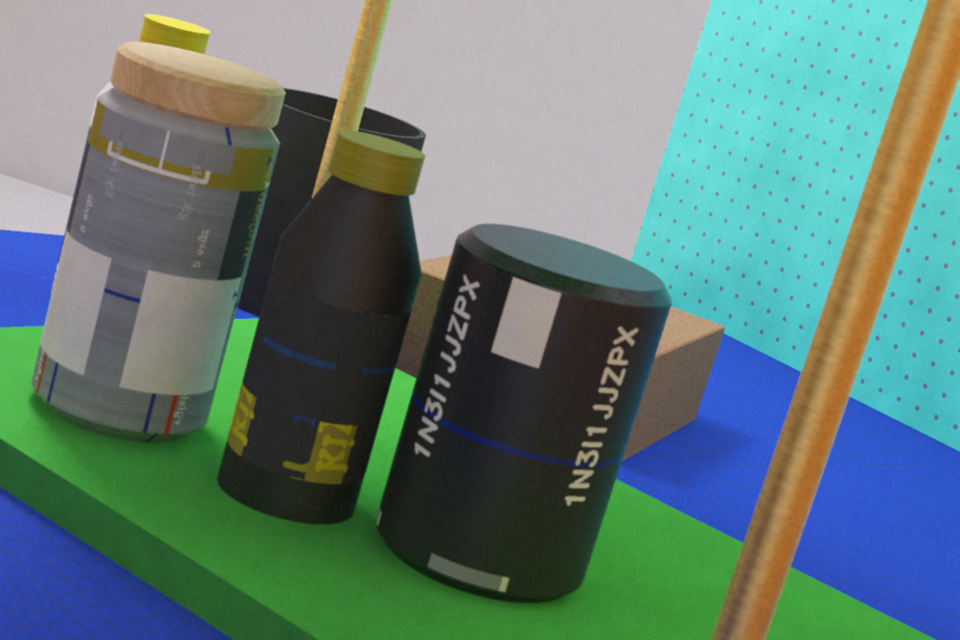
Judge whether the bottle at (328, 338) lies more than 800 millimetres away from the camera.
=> no
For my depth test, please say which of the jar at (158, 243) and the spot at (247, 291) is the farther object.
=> spot at (247, 291)
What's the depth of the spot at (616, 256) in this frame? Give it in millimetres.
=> 618
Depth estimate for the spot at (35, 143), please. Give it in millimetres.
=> 4443
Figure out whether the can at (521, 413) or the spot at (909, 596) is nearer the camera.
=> can at (521, 413)
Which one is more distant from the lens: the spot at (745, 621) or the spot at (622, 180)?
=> spot at (622, 180)
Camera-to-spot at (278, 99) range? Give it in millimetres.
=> 621
